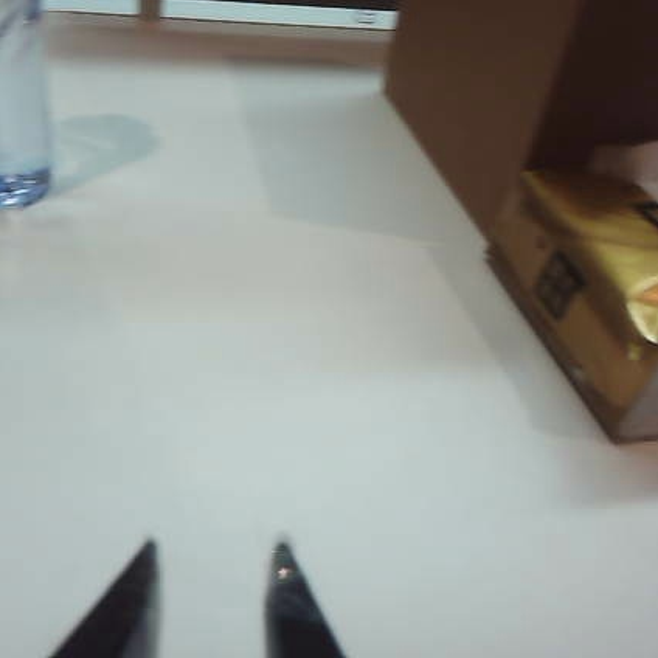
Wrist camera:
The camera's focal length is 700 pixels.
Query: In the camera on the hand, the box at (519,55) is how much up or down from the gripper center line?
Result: up: 0.006 metres
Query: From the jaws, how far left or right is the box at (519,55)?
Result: right: 0.130 metres
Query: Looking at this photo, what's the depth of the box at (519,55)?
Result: around 0.374 metres
